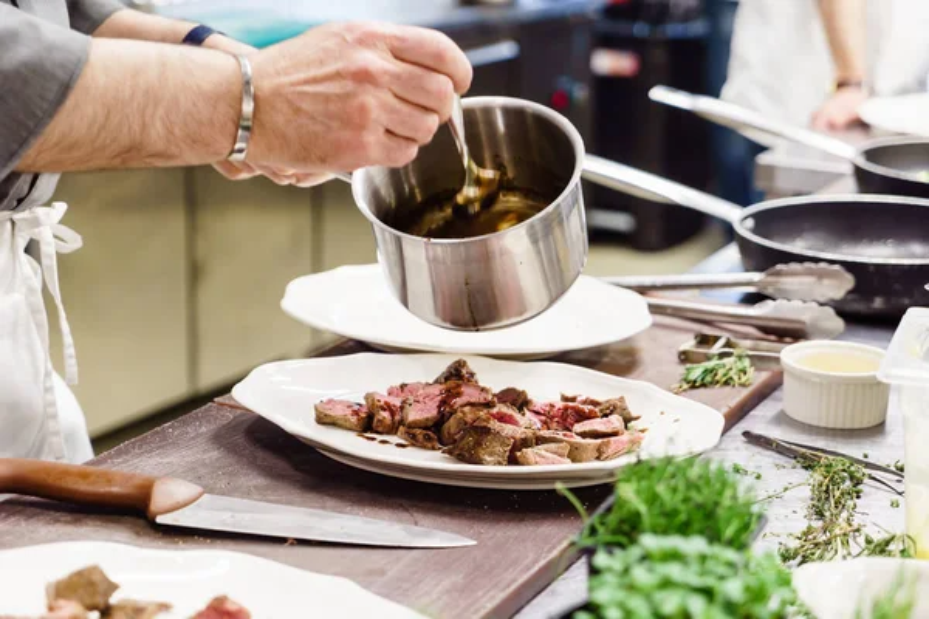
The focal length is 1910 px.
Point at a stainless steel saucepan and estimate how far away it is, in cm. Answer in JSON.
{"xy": [497, 256], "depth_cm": 117.1}
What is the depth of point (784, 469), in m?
1.213
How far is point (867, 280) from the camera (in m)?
1.444
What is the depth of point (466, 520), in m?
1.125
